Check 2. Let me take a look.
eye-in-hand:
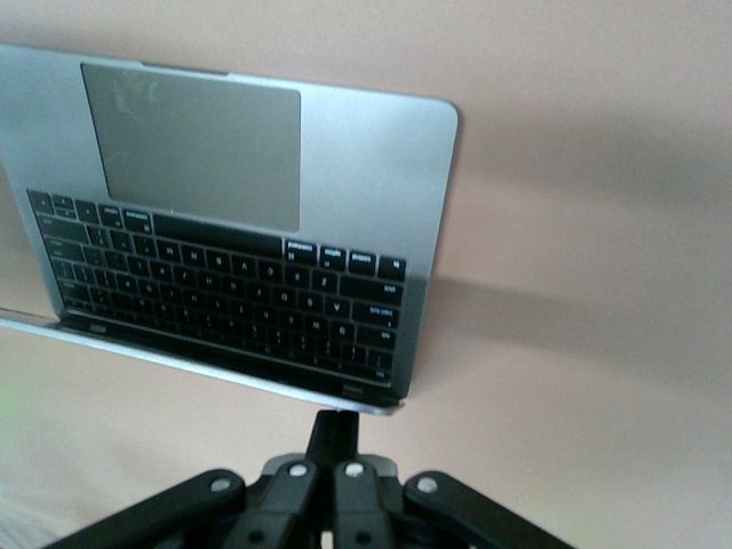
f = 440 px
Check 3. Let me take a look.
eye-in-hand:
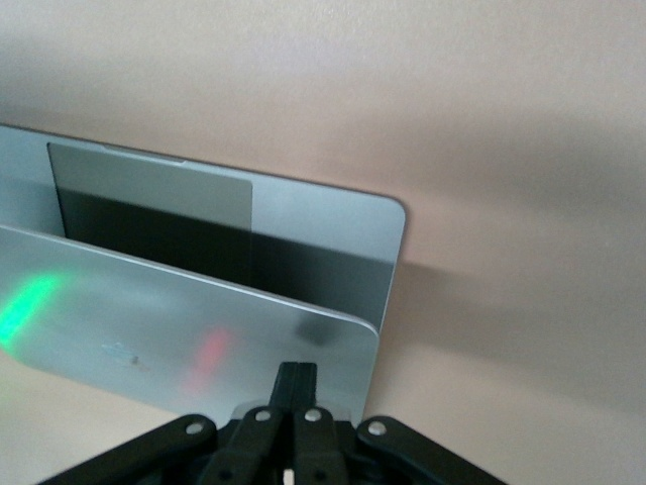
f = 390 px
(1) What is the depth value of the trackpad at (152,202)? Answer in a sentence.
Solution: That's 23.4cm.
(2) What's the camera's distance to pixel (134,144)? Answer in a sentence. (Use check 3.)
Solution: It's 22.8cm away.
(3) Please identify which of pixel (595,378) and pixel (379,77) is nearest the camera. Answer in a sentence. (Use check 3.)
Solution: Pretty sure it's pixel (379,77).
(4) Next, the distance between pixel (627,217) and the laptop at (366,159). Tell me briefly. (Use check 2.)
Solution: 14.4cm
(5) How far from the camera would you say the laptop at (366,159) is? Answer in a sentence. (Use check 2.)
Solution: It's roughly 24.5cm from the lens.
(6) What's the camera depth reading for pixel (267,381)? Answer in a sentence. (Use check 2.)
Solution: The depth is 32.3cm.
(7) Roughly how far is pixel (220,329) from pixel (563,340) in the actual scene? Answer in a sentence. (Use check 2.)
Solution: I get 24.2cm.
